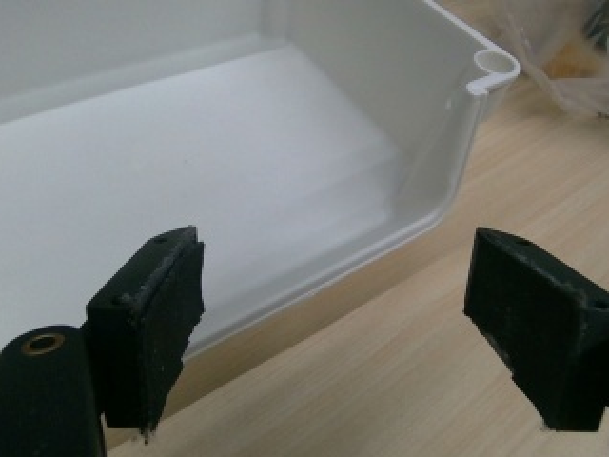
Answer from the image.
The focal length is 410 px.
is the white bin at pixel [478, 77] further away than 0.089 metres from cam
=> Yes.
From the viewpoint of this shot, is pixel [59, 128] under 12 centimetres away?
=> No.
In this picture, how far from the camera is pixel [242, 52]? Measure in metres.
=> 0.294 metres.
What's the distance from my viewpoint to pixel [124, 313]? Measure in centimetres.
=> 6.6 centimetres.
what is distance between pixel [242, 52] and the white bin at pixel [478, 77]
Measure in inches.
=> 6.9 inches.
